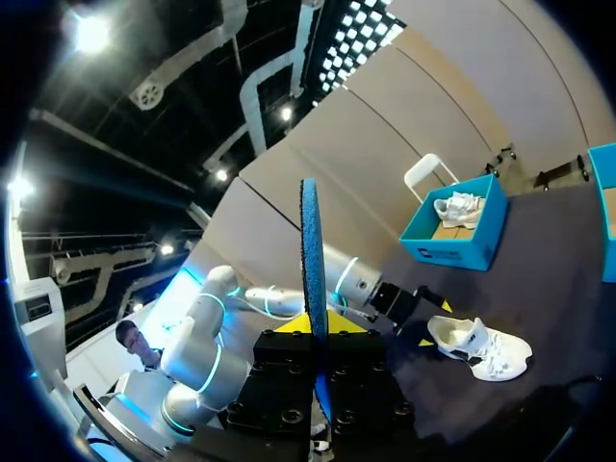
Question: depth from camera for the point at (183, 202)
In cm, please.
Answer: ~474.8 centimetres.

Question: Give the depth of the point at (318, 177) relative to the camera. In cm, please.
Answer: ~185.7 centimetres.

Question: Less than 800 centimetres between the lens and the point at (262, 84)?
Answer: Yes.

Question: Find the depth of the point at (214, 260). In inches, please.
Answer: ~72.7 inches.

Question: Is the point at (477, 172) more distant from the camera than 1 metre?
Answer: Yes.

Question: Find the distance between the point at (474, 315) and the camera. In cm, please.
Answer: ~40.4 centimetres.

